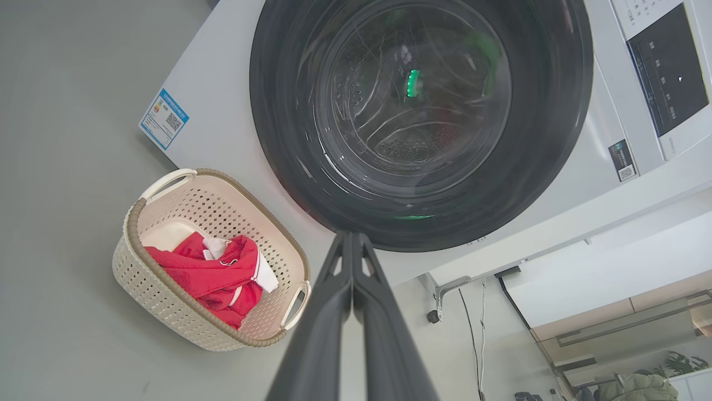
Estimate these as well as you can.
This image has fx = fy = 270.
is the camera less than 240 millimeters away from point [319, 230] no
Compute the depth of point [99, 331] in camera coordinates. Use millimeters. 335 millimeters
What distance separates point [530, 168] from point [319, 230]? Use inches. 14.8 inches
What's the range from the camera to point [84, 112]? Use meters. 0.419 meters
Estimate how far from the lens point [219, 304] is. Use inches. 16.8 inches
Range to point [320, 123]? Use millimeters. 448 millimeters
